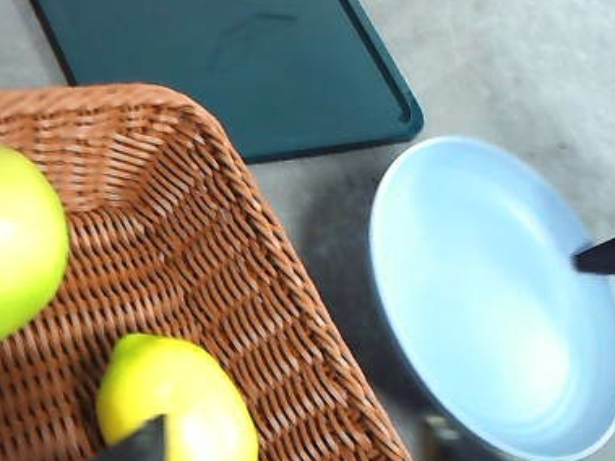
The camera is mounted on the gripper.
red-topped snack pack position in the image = No red-topped snack pack in this image
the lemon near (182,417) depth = 11 inches
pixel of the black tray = (219,51)
